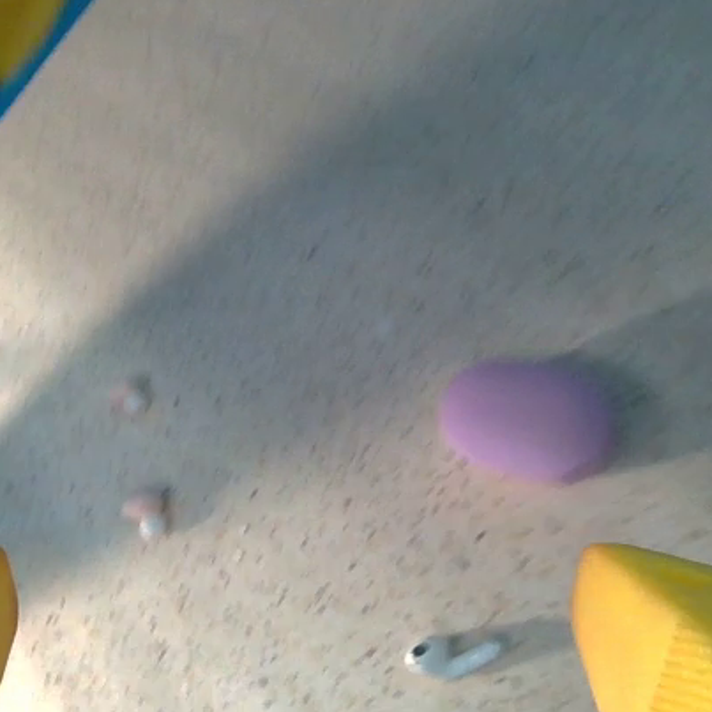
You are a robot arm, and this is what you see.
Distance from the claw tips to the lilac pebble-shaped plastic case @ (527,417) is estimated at seventeen centimetres.
